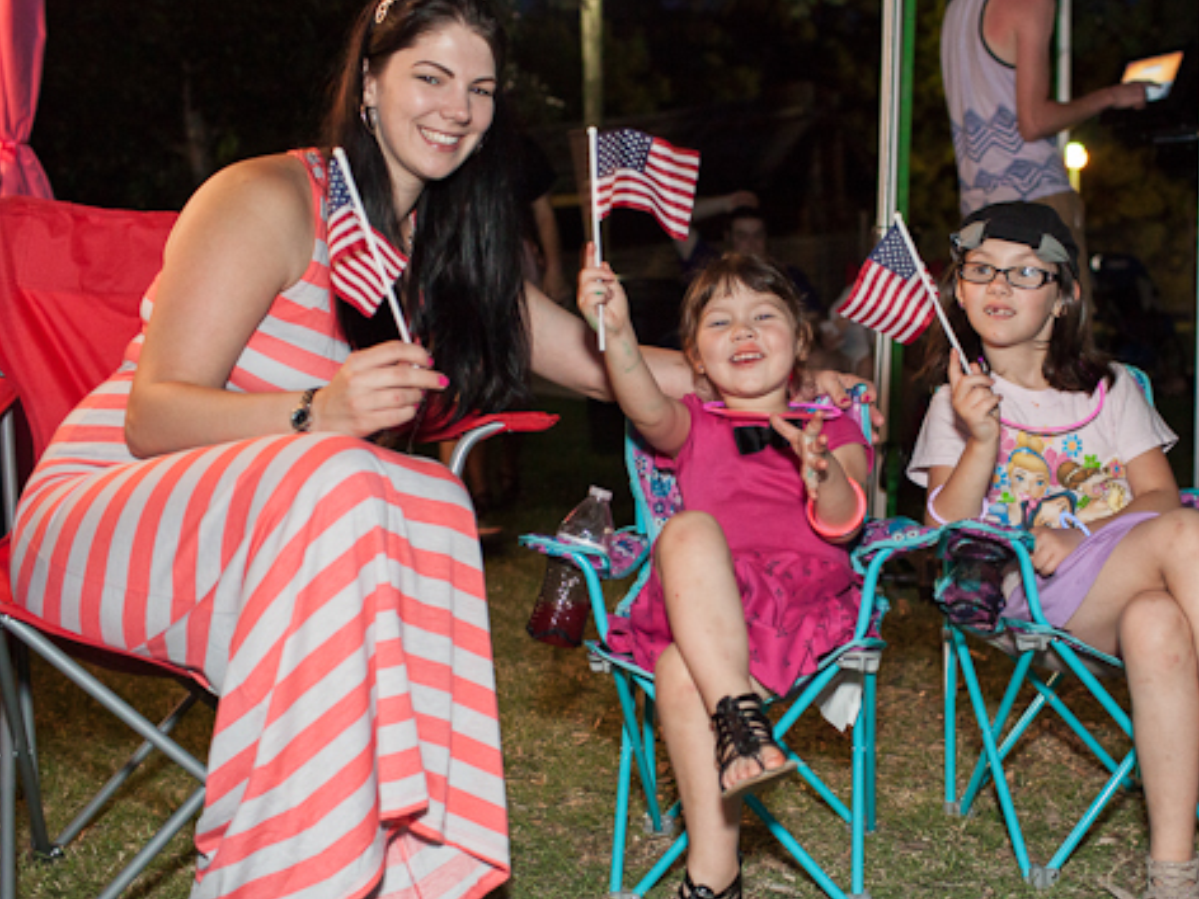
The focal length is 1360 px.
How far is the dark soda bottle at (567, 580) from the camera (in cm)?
228.5
